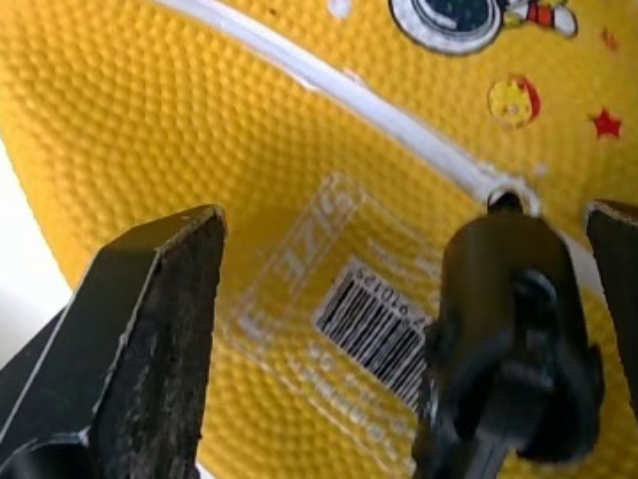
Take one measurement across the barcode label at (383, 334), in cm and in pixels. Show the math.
Actual span: about 1.3 cm
Edge pixels: (360, 363), (411, 301)
Span in pixels = sqrt((411 - 360)^2 + (363 - 301)^2) = 80 px
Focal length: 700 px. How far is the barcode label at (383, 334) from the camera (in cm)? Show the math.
Distance from the camera = focal length * actual span / span in pixels = 700 * 1.3 / 80 = 11.4 cm
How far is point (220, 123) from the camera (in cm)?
11.7
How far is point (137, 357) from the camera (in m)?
0.07
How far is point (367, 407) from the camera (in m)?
0.11
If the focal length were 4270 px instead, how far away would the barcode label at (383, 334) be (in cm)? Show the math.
Distance from the camera = focal length * actual span / span in pixels = 4270 * 1.3 / 80 = 69.4 cm
